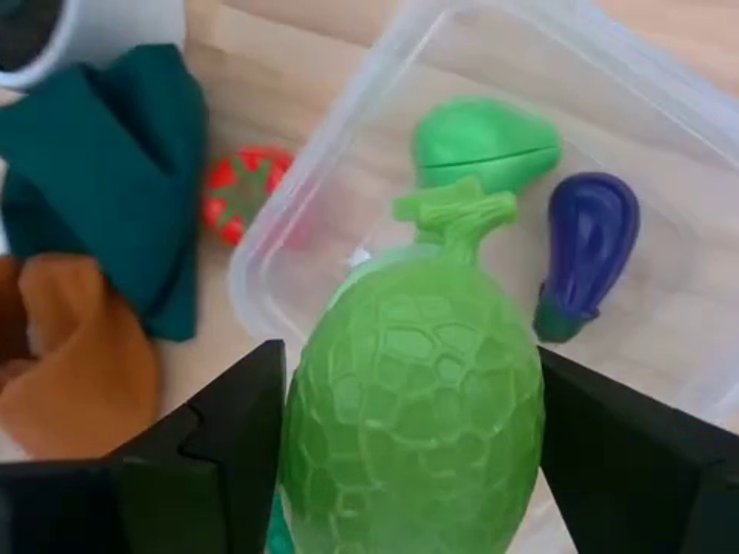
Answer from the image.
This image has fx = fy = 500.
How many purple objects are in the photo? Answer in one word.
One
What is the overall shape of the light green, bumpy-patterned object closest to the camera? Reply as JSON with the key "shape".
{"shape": "oval"}
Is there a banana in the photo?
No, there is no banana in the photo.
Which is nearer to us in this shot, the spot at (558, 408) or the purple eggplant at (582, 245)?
spot at (558, 408)
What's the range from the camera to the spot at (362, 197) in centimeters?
27.0
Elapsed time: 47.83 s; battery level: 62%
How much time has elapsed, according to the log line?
The elapsed time is 47.83 s.
